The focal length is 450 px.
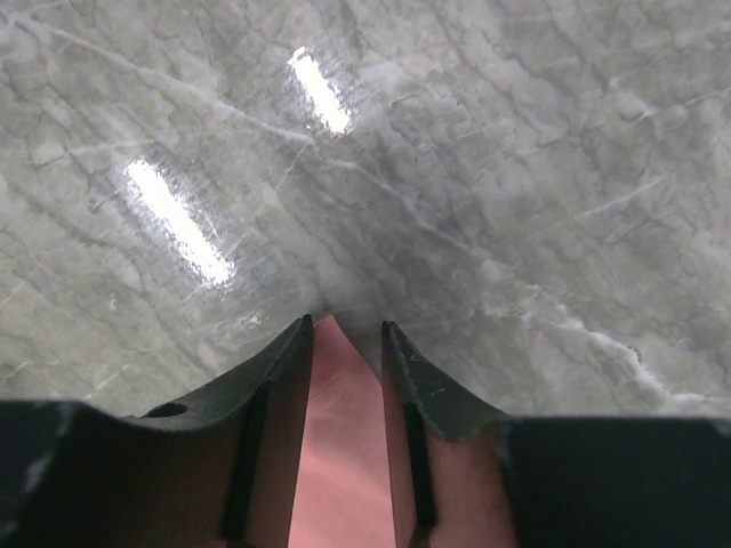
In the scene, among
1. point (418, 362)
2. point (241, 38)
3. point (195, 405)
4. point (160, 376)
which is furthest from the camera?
point (160, 376)

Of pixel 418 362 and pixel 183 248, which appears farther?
pixel 183 248

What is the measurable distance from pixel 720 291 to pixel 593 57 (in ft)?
0.299

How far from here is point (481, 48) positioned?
133 millimetres

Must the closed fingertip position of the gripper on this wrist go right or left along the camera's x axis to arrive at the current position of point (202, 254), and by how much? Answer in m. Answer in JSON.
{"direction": "left", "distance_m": 0.047}

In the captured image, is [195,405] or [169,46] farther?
[169,46]

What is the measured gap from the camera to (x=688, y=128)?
0.139 m

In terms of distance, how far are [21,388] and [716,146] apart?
0.250 metres

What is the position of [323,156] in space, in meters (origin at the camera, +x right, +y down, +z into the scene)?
(-0.013, -0.038, 0.140)

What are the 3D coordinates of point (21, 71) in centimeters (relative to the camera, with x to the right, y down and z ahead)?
(-10.4, -6.2, 13.4)

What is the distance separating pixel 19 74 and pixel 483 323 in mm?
166

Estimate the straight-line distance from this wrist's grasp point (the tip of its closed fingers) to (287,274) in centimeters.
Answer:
2.7

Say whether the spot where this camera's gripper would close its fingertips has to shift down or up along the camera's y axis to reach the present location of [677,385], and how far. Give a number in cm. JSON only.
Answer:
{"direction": "down", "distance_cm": 2.2}

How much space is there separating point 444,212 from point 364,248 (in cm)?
2.8

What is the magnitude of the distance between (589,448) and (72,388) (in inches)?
7.02

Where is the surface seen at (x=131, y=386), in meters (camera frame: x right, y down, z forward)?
(-0.083, 0.039, 0.160)

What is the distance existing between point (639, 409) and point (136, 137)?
197 mm

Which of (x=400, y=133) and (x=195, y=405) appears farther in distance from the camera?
(x=400, y=133)

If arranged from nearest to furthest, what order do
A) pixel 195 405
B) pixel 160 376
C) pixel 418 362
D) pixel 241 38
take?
1. pixel 195 405
2. pixel 418 362
3. pixel 241 38
4. pixel 160 376

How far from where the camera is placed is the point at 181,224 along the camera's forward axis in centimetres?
14.5

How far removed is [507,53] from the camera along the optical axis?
0.133 metres

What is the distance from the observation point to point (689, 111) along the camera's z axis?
5.42 inches

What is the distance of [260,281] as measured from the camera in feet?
0.493

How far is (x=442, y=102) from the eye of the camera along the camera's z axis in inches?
5.38

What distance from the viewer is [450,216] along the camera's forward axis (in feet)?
0.477

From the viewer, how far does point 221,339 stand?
155 mm

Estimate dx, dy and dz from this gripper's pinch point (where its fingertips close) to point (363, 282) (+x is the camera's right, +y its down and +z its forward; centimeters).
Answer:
(0.6, -1.6, 0.1)
